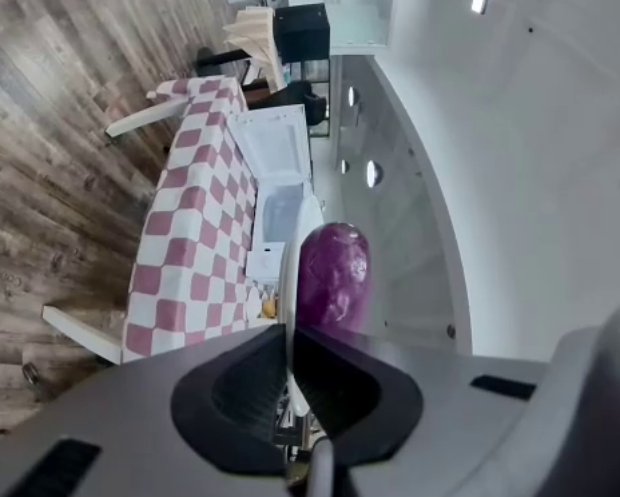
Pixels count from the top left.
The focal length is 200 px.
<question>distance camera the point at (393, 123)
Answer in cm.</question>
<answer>Looks like 395.2 cm.</answer>
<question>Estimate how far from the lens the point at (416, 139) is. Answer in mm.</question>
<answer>1877 mm or so.</answer>
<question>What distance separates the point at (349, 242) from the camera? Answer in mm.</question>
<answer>109 mm from the camera.</answer>
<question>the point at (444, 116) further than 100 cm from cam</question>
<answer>yes</answer>
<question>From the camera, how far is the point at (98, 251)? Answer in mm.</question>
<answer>Somewhere near 667 mm.</answer>
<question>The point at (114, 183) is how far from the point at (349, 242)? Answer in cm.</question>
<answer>~124.0 cm</answer>
